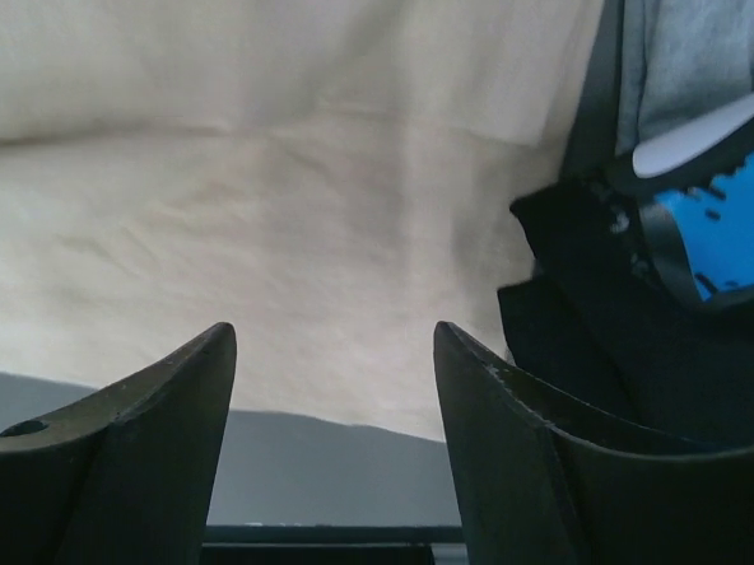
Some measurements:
### Going 0.14 m along the direction the fingers point: short of the tan cloth at <341, 116> still?
Nope.

### What's the straight-line gap from fingertip to the grey cloth at <690, 1> in m? Reply in plain English.
0.139 m.

### Within 0.009 m, is the end effector aimed at the tan cloth at <341, 116>?
Nope.

